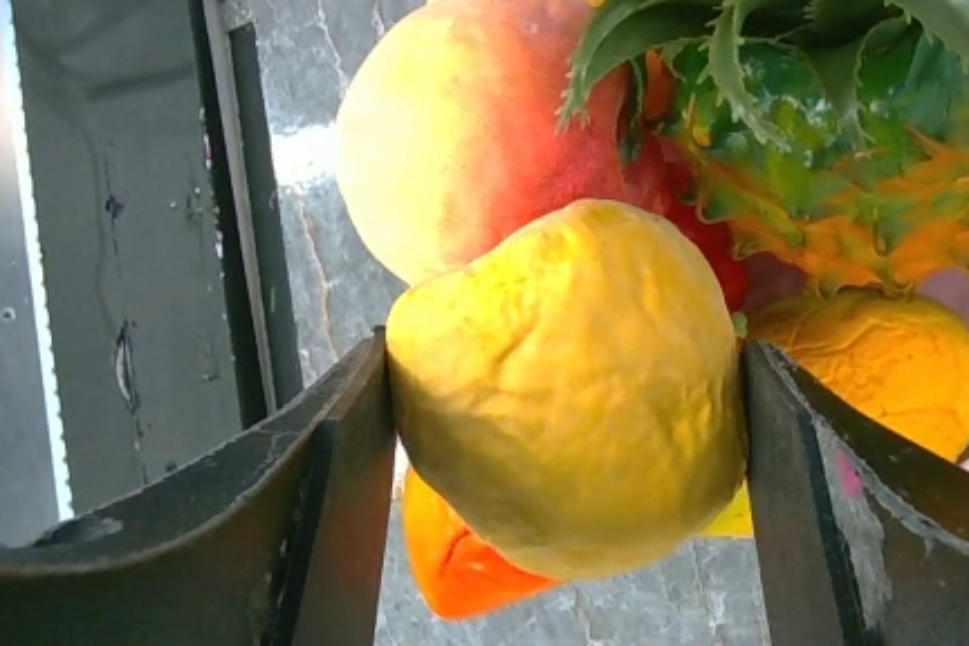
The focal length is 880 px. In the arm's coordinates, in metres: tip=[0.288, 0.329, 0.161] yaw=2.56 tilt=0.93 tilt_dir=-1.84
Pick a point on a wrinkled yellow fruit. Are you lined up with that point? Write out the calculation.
Wrinkled yellow fruit: pixel (566, 389)
Going straight down, the gripper lands at: (574, 366)
Gap right in the image: about 0.009 m
Gap up in the image: about 0.000 m
Image right, in the arm's axes = (cos(yaw), sin(yaw)) = (cos(2.56), sin(2.56)) = (-0.836, 0.549)
Image up, in the arm's axes = (-sin(yaw), cos(yaw)) = (-0.549, -0.836)
Move = gap right * image right + gap up * image up = 0.009 * (-0.836, 0.549) + 0.000 * (-0.549, -0.836) = (-0.008, 0.005) m
New position = tip + move = (0.288, 0.329) + (-0.008, 0.005) = (0.280, 0.334) m
Length of the move = sqrt((-0.008)^2 + 0.005^2) = 0.009 m
Lined up (within 0.02 m)? 0.009 < 0.02, so yes
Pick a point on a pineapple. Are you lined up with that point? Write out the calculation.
Pineapple: pixel (860, 43)
Going straight down, the gripper lands at: (574, 366)
Gap right in the image: about 0.045 m
Gap up in the image: about 0.054 m
Image right, in the arm's axes = (cos(yaw), sin(yaw)) = (cos(2.56), sin(2.56)) = (-0.836, 0.549)
Image up, in the arm's axes = (-sin(yaw), cos(yaw)) = (-0.549, -0.836)
Move = gap right * image right + gap up * image up = 0.045 * (-0.836, 0.549) + 0.054 * (-0.549, -0.836) = (-0.067, -0.020) m
New position = tip + move = (0.288, 0.329) + (-0.067, -0.020) = (0.221, 0.309) m
Length of the move = sqrt((-0.067)^2 + (-0.020)^2) = 0.070 m
Lined up (within 0.02 m)? 0.070 >= 0.02, so no
